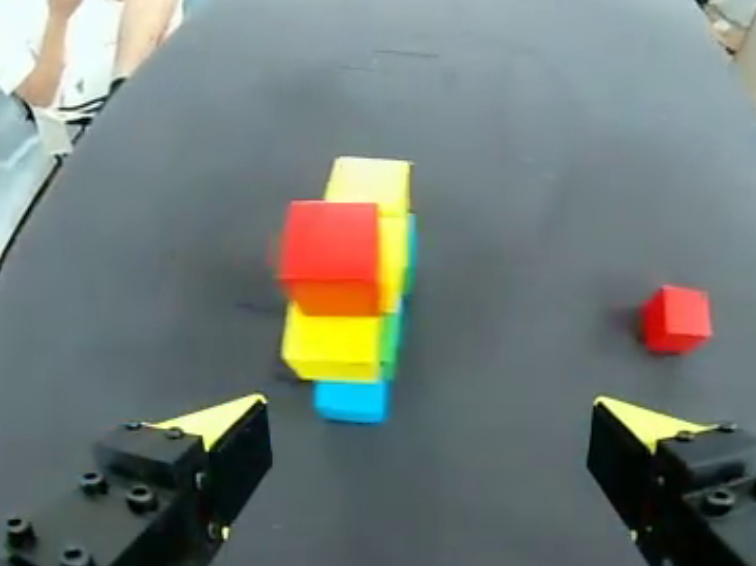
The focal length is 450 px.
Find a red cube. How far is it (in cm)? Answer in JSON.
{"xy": [330, 241], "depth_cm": 13.9}
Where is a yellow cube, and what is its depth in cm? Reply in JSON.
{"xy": [319, 347], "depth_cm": 14.9}
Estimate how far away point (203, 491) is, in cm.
6.8
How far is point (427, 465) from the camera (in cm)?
20.8
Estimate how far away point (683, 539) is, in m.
0.052
